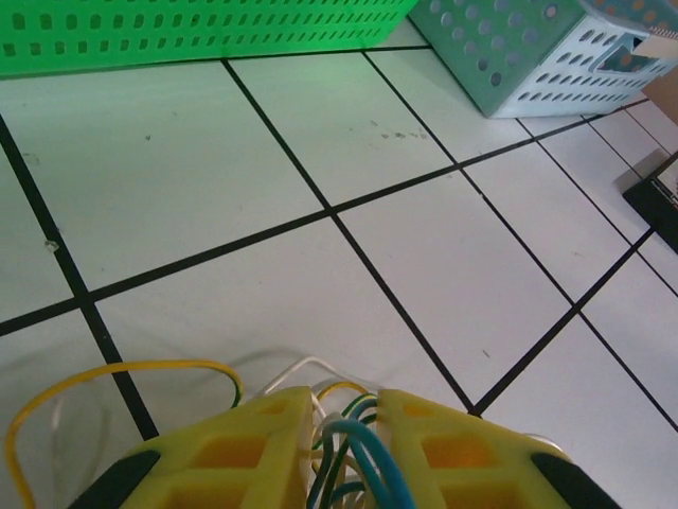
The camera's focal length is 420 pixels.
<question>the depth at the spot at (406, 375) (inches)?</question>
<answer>I'd estimate 6.2 in.</answer>
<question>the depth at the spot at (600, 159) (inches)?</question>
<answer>I'd estimate 13.0 in.</answer>
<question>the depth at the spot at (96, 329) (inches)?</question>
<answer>I'd estimate 4.8 in.</answer>
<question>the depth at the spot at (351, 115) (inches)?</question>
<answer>I'd estimate 8.9 in.</answer>
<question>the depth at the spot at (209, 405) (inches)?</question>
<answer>I'd estimate 4.9 in.</answer>
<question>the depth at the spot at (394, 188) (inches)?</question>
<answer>I'd estimate 8.2 in.</answer>
